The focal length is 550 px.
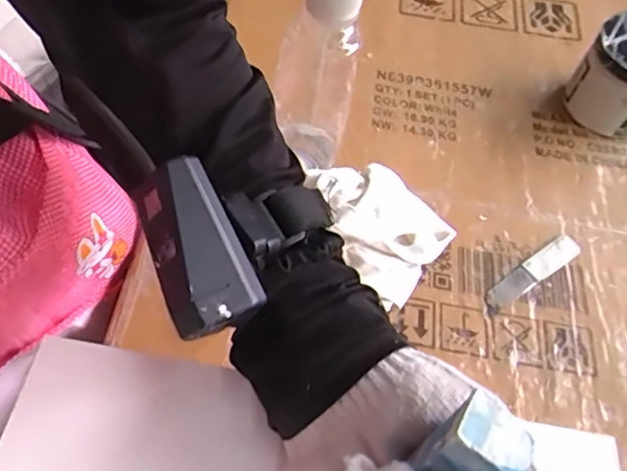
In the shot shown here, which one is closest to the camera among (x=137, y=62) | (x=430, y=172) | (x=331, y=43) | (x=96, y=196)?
(x=137, y=62)

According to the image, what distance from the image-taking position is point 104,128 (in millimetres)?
249

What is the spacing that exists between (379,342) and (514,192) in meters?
0.294

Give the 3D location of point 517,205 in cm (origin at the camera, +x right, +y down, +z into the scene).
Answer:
(17.0, -2.5, 46.7)

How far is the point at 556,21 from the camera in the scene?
0.566 metres

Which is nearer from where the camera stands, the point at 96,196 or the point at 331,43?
the point at 331,43

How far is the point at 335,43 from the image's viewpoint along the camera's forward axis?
13.11 inches

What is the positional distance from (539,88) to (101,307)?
436mm

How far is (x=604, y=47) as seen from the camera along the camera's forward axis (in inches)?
18.45

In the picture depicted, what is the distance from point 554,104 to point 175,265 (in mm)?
434

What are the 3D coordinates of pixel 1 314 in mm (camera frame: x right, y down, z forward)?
(-179, 45, 305)

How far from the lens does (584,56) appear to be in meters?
0.499

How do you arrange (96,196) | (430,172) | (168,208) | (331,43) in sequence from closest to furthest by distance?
1. (168,208)
2. (331,43)
3. (96,196)
4. (430,172)

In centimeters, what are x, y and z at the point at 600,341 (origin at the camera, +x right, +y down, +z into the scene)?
(20.7, 7.7, 40.7)

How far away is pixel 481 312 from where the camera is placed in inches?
16.24

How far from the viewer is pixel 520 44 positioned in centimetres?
56.9

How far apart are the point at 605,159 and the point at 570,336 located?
177 millimetres

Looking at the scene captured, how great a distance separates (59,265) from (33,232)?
38 mm

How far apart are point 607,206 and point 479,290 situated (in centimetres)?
14.2

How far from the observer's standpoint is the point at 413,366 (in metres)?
0.219

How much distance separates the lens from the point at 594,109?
0.500 metres

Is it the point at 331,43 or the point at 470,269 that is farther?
the point at 470,269

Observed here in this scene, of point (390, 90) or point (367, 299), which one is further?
point (390, 90)
